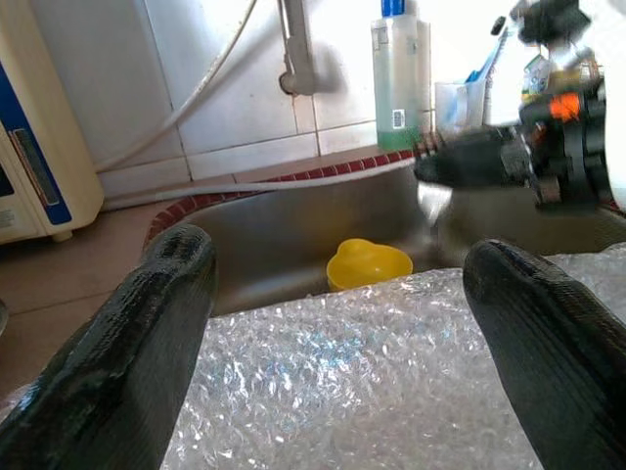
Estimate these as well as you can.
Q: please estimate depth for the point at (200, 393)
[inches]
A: 6.1 in or so.
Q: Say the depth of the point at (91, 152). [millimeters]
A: Estimated at 498 mm.
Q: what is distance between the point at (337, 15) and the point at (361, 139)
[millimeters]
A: It's about 172 mm.
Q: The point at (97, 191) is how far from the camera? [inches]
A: Approximately 16.8 in.
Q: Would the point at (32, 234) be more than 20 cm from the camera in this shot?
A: Yes.
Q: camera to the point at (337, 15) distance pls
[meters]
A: It's about 0.528 m away.
